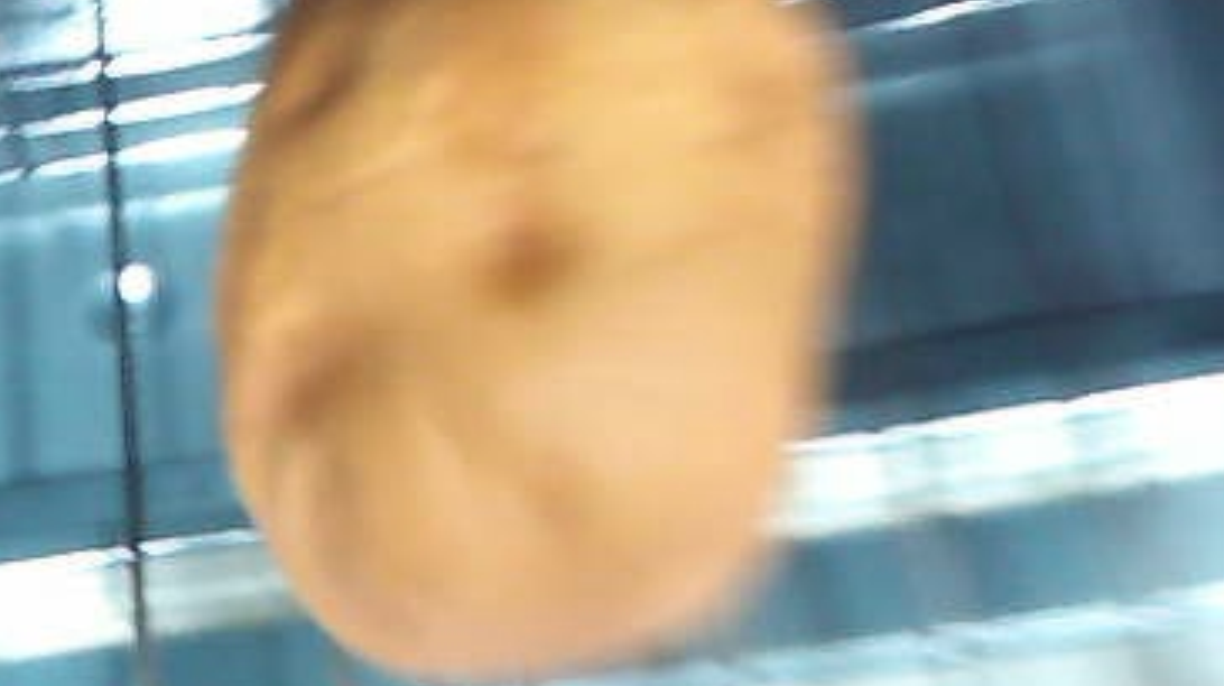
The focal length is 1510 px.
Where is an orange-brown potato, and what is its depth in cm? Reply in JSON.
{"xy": [546, 193], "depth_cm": 13.1}
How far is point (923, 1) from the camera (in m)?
0.25
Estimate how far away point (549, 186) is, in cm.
13.1
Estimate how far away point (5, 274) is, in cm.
25.3
